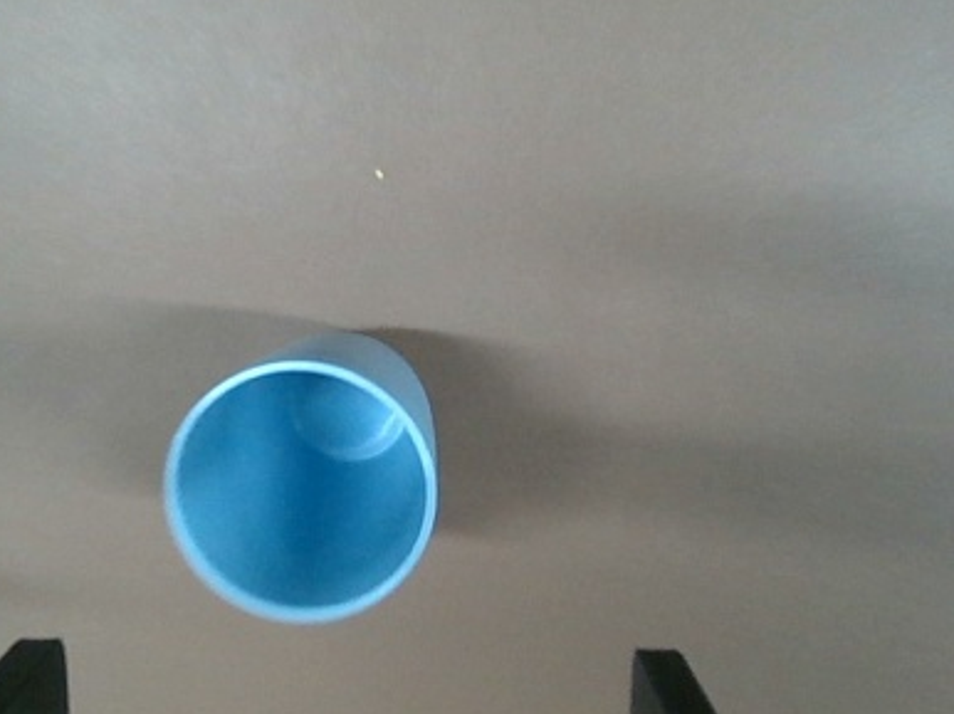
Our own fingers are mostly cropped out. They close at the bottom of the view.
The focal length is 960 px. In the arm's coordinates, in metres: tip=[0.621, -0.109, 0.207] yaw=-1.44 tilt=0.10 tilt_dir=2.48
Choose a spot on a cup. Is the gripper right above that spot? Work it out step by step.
Cup: at (300, 465)
Going straight down, the gripper lands at: (423, 412)
Gap right in the image ≈ -0.047 m
Gap up in the image ≈ -0.018 m
Image right, in the arm's axes = (cos(yaw), sin(yaw)) = (cos(-1.44), sin(-1.44)) = (0.130, -0.991)
Image up, in the arm's axes = (-sin(yaw), cos(yaw)) = (0.991, 0.130)
Move = gap right * image right + gap up * image up = -0.047 * (0.130, -0.991) + (-0.018) * (0.991, 0.130) = (-0.024, 0.044) m
New position = tip + move = (0.621, -0.109) + (-0.024, 0.044) = (0.597, -0.065) m
Length of the move = sqrt((-0.024)^2 + 0.044^2) = 0.050 m
Lined up (within 0.02 m)? 0.050 >= 0.02, so no
